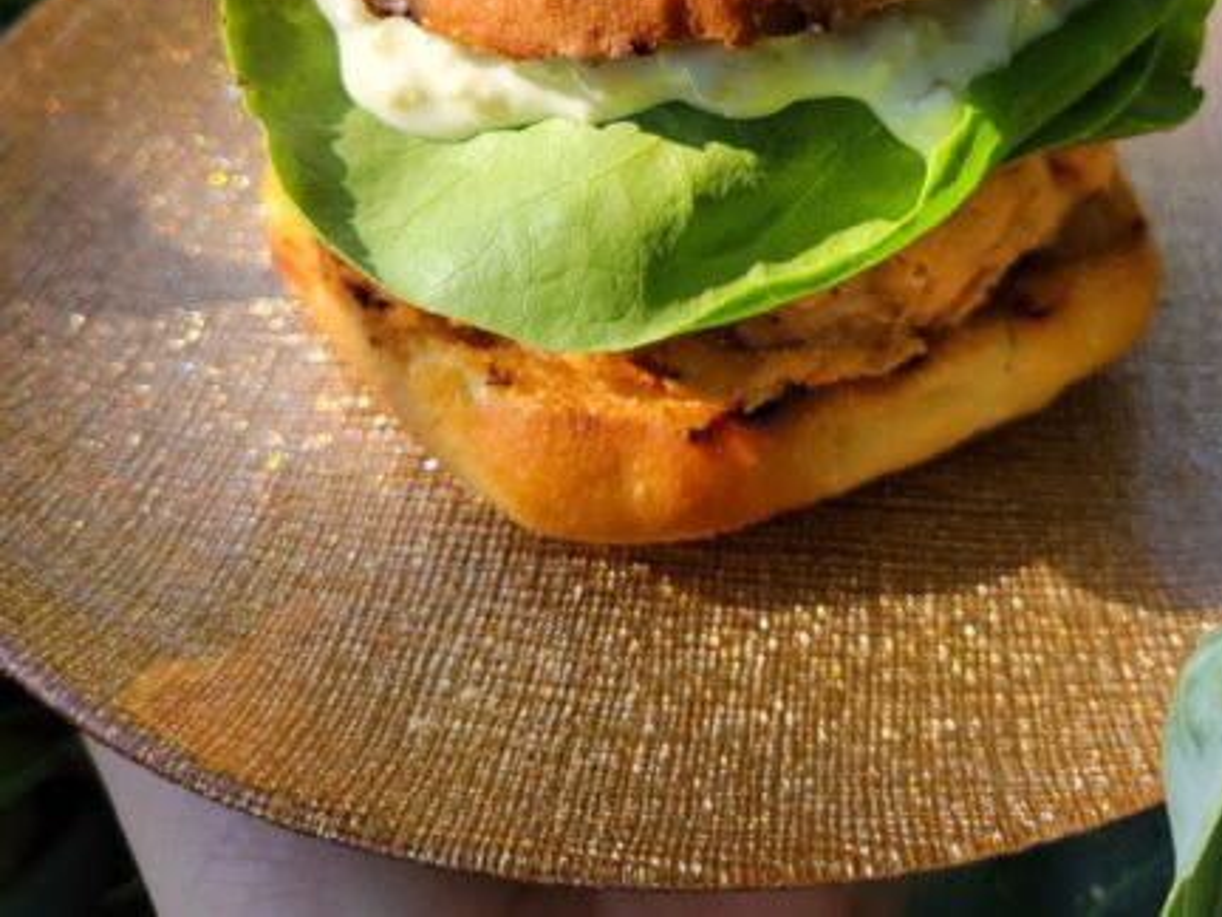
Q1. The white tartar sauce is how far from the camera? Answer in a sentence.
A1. Relative to the camera, the white tartar sauce sits at a depth of 25.8 cm.

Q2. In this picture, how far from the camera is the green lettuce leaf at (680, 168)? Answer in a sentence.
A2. The distance from the camera to the green lettuce leaf at (680, 168) is 26.1 cm.

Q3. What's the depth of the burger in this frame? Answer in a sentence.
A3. The camera depth at the burger is 25.1 cm.

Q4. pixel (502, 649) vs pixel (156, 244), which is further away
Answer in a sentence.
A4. Depth comparison of pixel (502, 649) and pixel (156, 244): the farther is pixel (156, 244).

